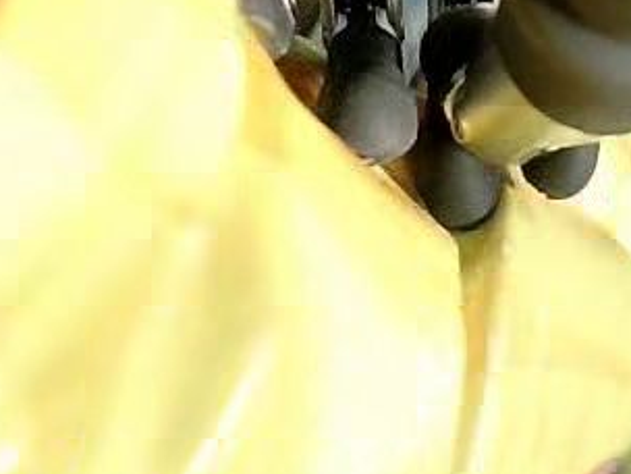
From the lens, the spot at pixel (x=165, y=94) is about 2.6 inches away.
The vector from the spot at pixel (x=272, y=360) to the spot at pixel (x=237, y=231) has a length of 0.6 inches.
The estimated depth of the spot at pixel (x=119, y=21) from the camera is 2.5 inches.
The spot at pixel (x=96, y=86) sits 2.5 inches from the camera.
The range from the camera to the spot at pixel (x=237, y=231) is 2.7 inches.
